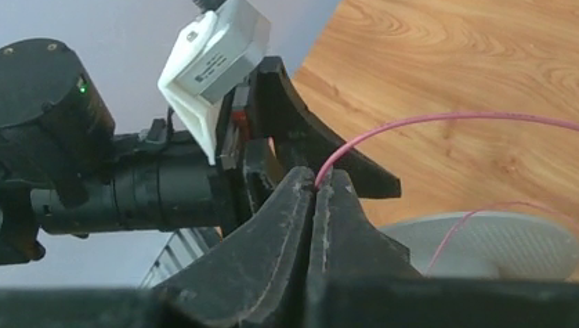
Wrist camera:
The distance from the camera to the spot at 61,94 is 294 mm.
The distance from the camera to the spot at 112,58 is 790 mm.
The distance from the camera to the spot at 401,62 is 724 mm.
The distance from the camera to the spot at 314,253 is 92 mm.
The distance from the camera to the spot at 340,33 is 841 mm.
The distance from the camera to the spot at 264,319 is 63 mm.
